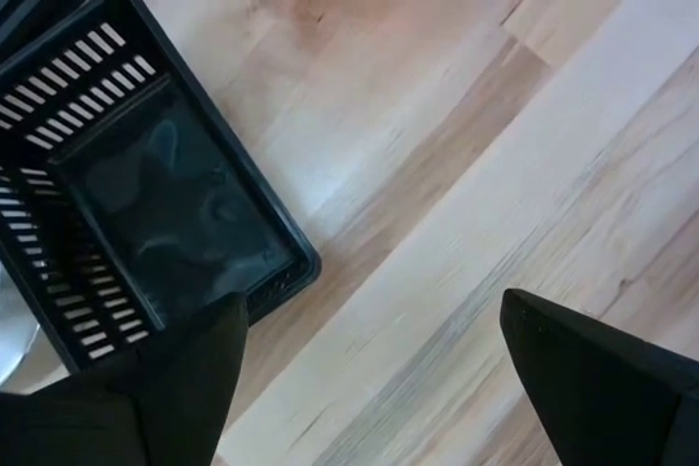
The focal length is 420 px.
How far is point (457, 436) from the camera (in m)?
0.212
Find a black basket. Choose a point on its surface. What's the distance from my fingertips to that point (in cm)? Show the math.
Where the fingertips would meet: at (374, 311), depth ~ 11.0 cm
Black basket: at (128, 209), depth ~ 22.9 cm
Forward = object depth - fingertip depth = 22.9 - 11.0 = 11.9 cm
Right of the fingertips ~ -12.3 cm
Down from the fingertips ~ -3.5 cm
Straight-line distance = sqrt(forward**2 + right**2 + down**2) = sqrt(11.9**2 + (-12.3)**2 + (-3.5)**2) = 17.5 cm
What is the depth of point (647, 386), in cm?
6.2
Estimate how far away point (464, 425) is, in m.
0.212
